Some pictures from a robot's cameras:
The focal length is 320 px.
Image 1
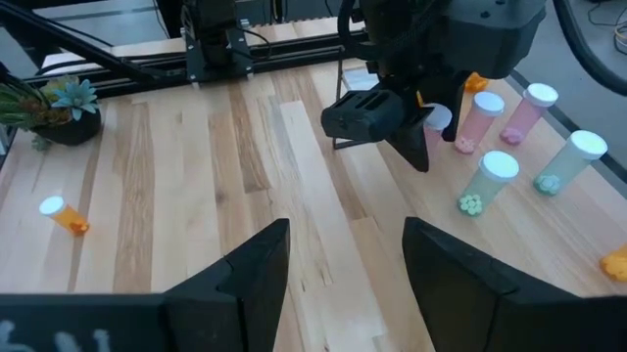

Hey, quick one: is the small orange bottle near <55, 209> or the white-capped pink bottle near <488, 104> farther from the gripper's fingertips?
the small orange bottle

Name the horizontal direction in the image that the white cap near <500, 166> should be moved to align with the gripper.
left

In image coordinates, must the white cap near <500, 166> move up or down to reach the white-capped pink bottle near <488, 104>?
up

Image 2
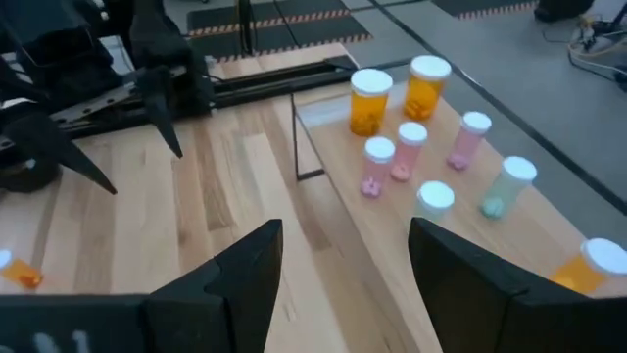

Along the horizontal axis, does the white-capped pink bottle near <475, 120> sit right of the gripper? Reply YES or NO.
YES

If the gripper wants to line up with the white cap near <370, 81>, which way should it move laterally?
right

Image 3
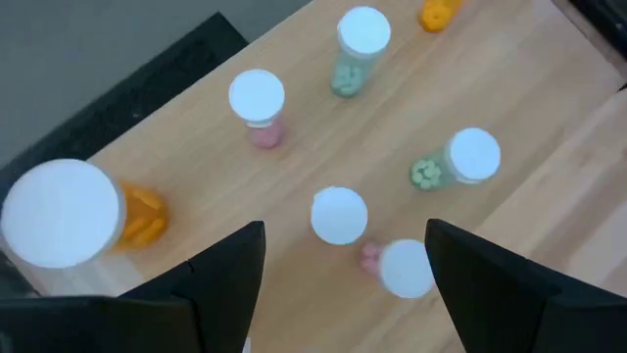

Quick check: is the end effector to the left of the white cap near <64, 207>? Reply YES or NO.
NO

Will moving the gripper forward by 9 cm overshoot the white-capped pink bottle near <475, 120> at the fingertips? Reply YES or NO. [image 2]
NO

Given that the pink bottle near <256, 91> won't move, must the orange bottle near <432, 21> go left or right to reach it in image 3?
left

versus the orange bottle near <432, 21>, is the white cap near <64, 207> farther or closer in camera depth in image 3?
closer

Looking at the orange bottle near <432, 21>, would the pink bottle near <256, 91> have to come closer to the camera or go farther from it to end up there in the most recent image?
farther

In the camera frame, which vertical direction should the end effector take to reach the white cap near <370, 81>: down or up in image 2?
up

